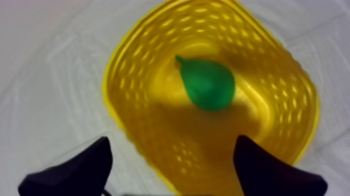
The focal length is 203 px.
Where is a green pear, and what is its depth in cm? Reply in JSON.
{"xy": [208, 83], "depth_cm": 26.4}
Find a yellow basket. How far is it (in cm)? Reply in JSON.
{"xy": [135, 67], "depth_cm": 25.8}
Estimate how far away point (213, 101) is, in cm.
27.3
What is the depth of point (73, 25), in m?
0.352
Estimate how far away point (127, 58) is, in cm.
23.3
